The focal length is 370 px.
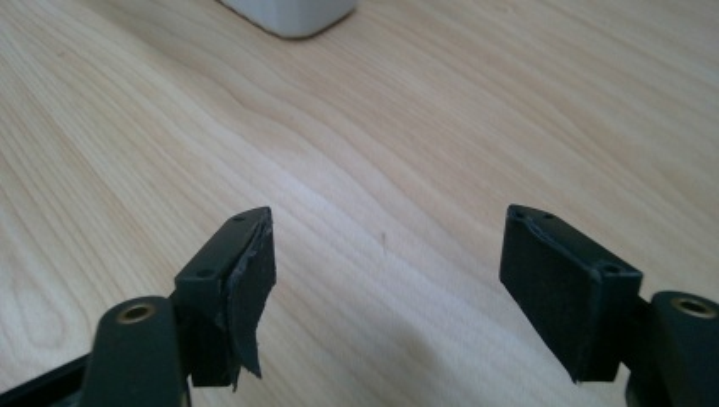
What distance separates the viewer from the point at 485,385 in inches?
4.96

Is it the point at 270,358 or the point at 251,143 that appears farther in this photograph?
the point at 251,143

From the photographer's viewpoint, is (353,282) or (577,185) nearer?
(353,282)

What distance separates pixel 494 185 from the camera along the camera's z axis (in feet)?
0.56

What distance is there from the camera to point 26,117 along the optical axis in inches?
6.45

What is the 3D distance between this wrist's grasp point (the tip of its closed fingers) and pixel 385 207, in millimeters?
47

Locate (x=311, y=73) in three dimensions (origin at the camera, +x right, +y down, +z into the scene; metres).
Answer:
(-0.026, -0.070, 0.199)

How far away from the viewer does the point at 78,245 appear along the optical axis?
136 millimetres

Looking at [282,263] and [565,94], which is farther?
[565,94]

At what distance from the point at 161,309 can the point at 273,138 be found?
0.12 m

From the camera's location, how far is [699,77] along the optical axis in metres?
0.24

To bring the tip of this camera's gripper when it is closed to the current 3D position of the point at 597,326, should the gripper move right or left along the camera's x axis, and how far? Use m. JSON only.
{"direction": "right", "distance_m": 0.034}

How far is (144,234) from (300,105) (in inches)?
3.63

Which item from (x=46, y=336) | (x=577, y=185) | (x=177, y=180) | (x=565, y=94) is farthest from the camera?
(x=565, y=94)

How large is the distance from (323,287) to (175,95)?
0.12 meters

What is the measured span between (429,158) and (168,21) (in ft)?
0.55

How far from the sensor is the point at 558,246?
0.243 feet

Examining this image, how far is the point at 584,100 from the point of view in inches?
8.30

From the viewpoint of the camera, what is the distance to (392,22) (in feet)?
0.76

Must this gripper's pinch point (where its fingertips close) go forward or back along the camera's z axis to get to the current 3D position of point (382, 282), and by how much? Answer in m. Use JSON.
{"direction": "forward", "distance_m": 0.029}

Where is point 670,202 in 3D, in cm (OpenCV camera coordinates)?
(15.1, 0.0, 17.7)

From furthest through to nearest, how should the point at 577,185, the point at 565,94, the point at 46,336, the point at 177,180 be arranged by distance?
the point at 565,94
the point at 577,185
the point at 177,180
the point at 46,336

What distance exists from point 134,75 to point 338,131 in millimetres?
107

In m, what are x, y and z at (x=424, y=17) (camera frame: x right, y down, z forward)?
(0.043, -0.121, 0.239)

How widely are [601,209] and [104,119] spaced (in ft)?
0.77

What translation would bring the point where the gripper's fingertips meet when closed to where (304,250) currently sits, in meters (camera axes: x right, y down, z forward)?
(-0.030, 0.012, 0.032)

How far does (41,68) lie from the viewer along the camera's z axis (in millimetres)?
181
